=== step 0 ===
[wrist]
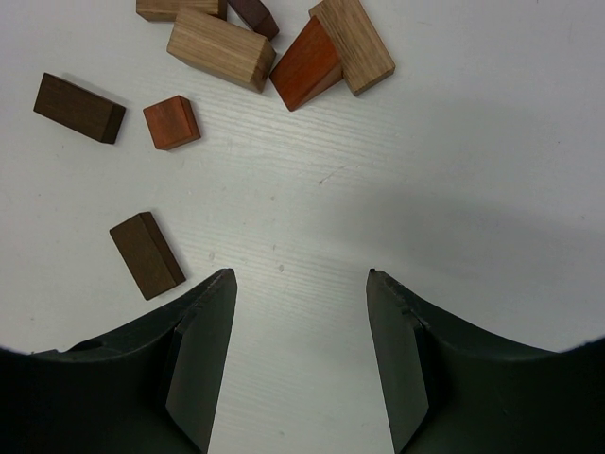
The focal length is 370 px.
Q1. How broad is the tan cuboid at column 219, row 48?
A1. 3.2 centimeters.

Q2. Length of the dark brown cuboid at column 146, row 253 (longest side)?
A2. 5.8 centimeters.

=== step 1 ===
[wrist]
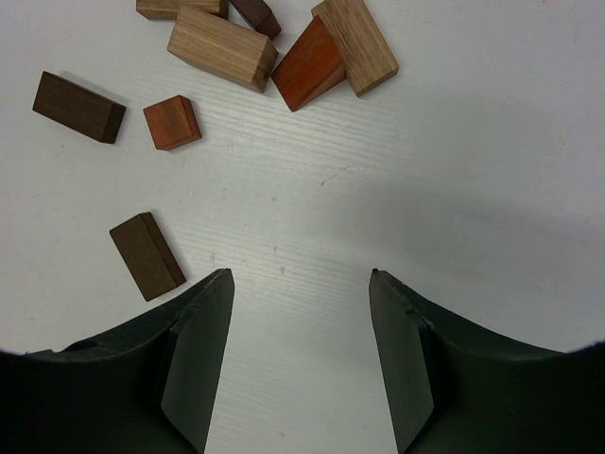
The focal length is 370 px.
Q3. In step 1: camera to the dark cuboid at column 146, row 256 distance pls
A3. 26.8 centimeters.

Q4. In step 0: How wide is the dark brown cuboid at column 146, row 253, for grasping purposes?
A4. 3.4 centimeters.

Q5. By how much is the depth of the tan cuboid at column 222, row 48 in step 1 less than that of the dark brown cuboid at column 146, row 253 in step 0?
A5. 4.6 centimeters.

